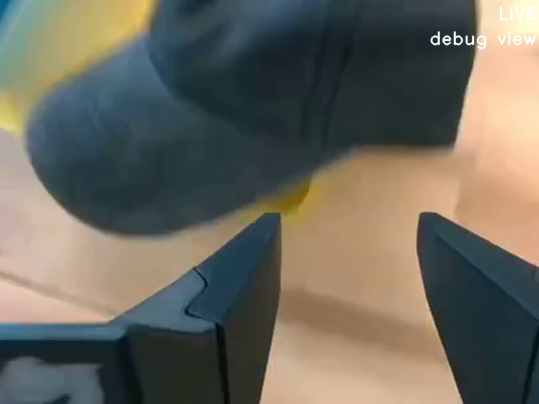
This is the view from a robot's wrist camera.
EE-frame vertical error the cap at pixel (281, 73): Up: 4 centimetres.
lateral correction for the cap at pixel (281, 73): Left: 2 centimetres.
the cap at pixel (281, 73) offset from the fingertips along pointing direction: 2 centimetres.
